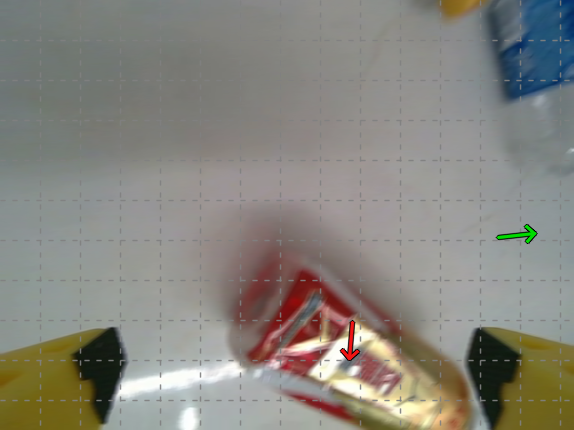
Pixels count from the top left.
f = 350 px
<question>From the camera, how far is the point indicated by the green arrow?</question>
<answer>It's 296 mm away.</answer>
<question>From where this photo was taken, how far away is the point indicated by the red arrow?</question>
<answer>Close to 180 mm.</answer>
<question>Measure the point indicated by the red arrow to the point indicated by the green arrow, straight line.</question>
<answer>Close to 220 mm.</answer>
